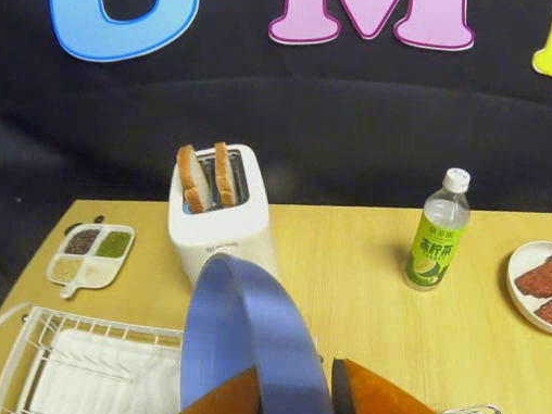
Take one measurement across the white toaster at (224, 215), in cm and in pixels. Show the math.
Actual size ~ 11.6 cm
Endpoints: (167, 225), (267, 209)
Apparent size = sqrt((267 - 167)**2 + (225 - 209)**2) = 101 px
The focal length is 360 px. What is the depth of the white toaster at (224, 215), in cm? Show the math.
Depth = focal length * actual size / apparent size = 360 * 11.6 / 101 = 41.3 cm
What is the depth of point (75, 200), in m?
0.710
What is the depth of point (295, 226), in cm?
60.1
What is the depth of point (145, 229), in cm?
58.4
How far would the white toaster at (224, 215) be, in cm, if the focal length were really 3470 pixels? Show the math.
Depth = focal length * actual size / apparent size = 3470 * 11.6 / 101 = 398.5 cm
